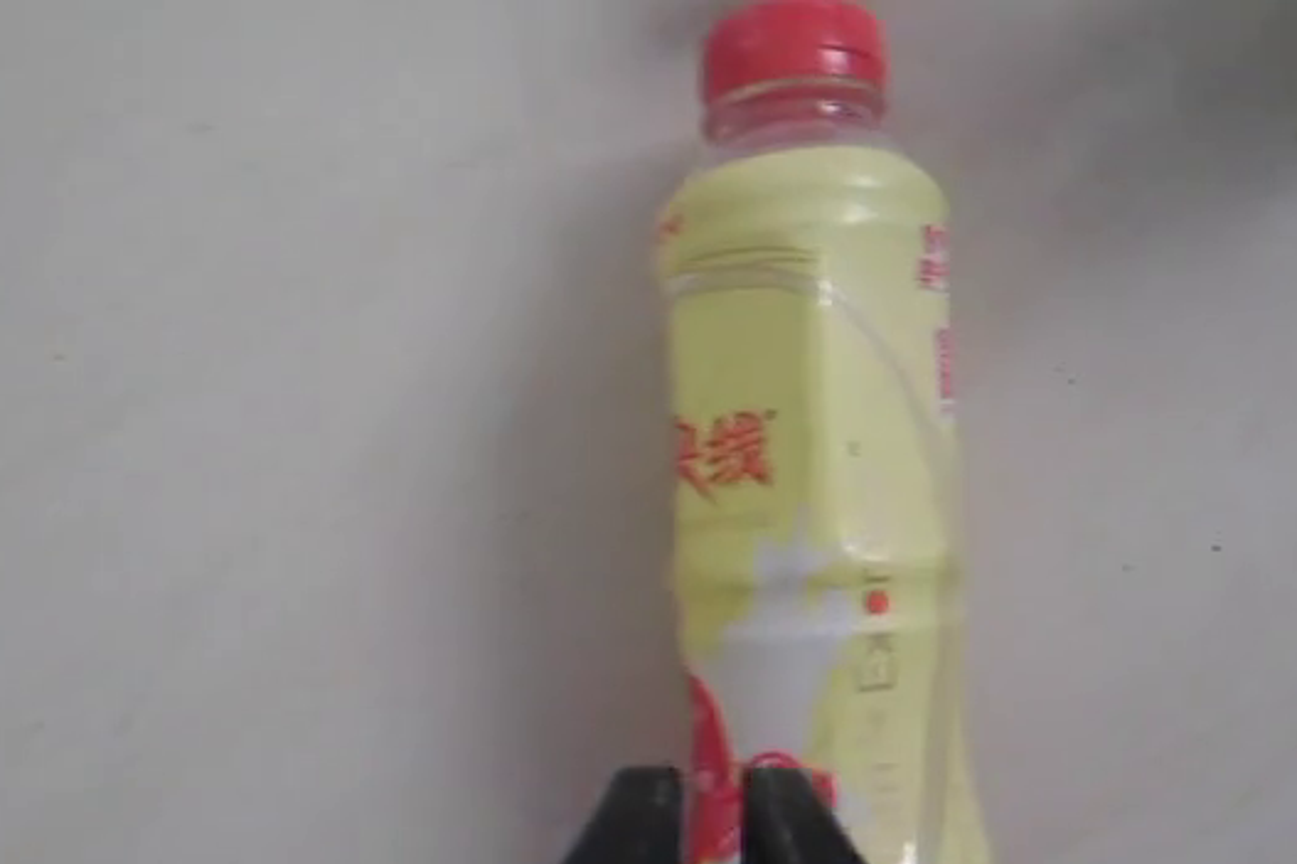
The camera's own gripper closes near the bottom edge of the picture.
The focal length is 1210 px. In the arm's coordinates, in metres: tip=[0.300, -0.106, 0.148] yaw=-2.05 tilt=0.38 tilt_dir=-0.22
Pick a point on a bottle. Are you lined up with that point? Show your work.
Bottle: pixel (803, 244)
Spot straight below the gripper: (778, 704)
Offset right in the image ≈ 0.004 m
Offset up in the image ≈ 0.089 m
Image right, in the arm's axes = (cos(yaw), sin(yaw)) = (cos(-2.05), sin(-2.05)) = (-0.461, -0.887)
Image up, in the arm's axes = (-sin(yaw), cos(yaw)) = (0.887, -0.461)
Move = offset right × image right + offset up × image up = 0.004 × (-0.461, -0.887) + 0.089 × (0.887, -0.461) = (0.077, -0.045) m
Target = tip + move = (0.300, -0.106) + (0.077, -0.045) = (0.377, -0.151) m
Distance to move = √(0.077² + (-0.045)²) = 0.089 m
Lined up (within 0.02 m)? 0.089 ≥ 0.02, so no
